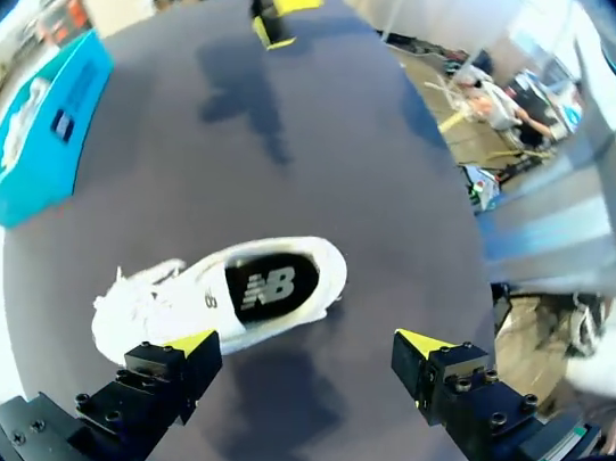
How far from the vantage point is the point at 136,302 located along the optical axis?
16.7 centimetres

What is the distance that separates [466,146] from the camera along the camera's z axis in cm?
138.3

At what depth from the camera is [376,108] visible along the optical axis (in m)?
0.35

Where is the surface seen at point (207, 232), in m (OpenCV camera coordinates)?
(-0.118, 0.002, 0.267)

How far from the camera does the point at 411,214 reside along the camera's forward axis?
305mm

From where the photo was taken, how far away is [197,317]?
0.513ft

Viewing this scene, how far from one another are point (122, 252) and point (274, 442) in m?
0.31

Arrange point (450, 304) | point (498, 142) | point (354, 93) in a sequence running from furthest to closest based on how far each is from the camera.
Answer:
1. point (498, 142)
2. point (354, 93)
3. point (450, 304)

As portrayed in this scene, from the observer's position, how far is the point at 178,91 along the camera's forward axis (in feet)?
1.04

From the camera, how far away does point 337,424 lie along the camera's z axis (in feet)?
0.74

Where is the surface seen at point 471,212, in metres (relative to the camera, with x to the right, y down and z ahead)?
(0.263, -0.033, 0.323)

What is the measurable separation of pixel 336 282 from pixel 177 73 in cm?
45.6

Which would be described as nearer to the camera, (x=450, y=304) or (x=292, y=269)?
(x=292, y=269)

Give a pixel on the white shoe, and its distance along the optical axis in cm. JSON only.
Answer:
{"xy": [224, 294], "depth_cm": 15.7}

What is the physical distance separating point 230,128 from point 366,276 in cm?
26.8

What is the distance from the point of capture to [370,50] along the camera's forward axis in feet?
1.31

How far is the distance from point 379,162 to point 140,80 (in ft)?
1.56

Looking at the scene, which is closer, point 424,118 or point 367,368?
point 367,368
